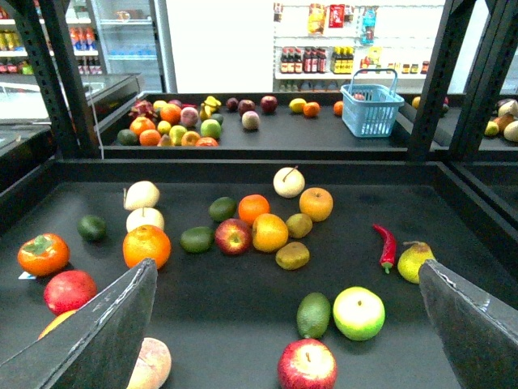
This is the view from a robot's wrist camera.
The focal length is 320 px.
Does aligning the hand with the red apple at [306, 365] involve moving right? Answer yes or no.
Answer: yes
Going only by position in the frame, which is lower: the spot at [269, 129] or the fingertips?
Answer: the fingertips
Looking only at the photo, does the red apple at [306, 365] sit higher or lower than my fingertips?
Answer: lower
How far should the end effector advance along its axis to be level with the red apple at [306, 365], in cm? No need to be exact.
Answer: approximately 19 centimeters
